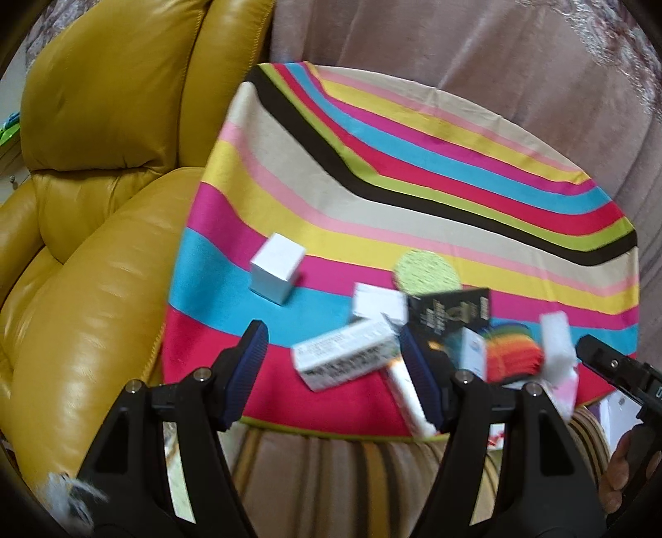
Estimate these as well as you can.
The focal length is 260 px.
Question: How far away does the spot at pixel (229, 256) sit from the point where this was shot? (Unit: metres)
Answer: Looks like 0.219 m.

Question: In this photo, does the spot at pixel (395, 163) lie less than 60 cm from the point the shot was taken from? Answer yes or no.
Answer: Yes.

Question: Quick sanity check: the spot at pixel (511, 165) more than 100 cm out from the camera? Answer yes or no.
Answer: No.

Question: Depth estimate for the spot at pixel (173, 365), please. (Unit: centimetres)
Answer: It's roughly 16.2 cm from the lens.

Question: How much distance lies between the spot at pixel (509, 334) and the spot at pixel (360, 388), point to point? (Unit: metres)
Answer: 0.136 m

